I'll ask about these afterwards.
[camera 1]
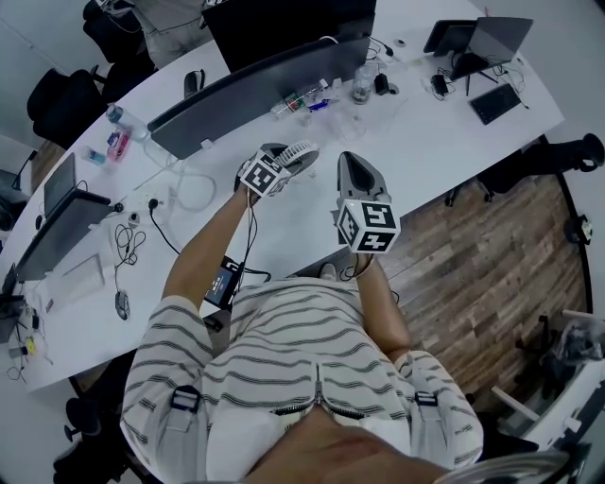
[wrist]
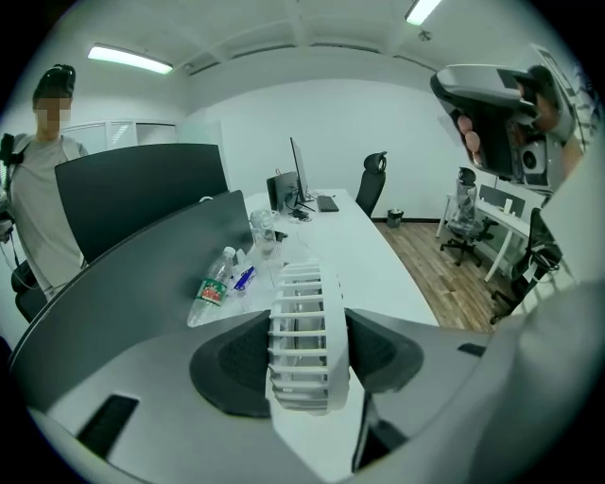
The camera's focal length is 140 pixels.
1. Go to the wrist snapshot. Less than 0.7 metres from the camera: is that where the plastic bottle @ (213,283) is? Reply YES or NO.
YES
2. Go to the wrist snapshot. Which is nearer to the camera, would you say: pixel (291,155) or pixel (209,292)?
Pixel (209,292)
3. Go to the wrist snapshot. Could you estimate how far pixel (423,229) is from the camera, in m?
2.20 metres
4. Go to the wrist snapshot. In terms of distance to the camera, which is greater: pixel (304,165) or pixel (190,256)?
Pixel (304,165)
